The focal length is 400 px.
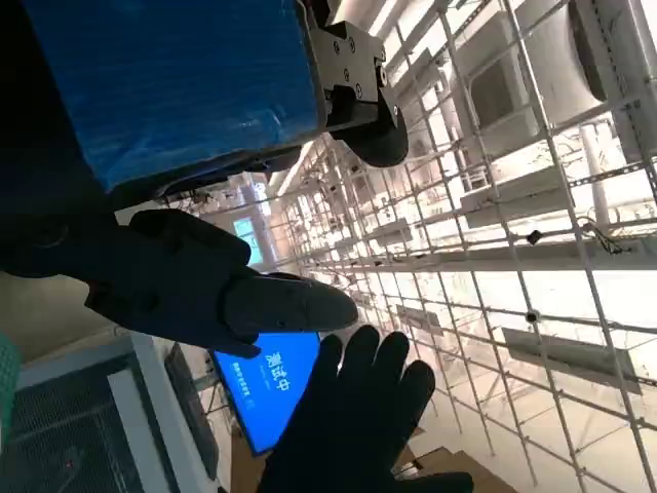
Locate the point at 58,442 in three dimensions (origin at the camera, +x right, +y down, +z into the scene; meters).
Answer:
(-0.695, 0.498, 1.029)

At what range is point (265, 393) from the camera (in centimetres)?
123.2

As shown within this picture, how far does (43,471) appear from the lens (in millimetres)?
1022

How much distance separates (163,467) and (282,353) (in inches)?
17.11

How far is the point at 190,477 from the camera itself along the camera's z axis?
100.3 centimetres

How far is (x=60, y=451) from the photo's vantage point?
1.030 meters

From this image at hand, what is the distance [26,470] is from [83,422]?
172 millimetres

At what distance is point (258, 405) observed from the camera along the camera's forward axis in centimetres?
122.4

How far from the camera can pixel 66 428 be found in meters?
1.032

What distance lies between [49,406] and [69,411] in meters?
0.050

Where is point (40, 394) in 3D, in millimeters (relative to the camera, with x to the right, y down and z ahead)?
(-737, 375, 1025)

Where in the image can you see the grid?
[534, 236]

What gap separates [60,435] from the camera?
1.030 m

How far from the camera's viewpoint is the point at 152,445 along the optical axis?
988 mm
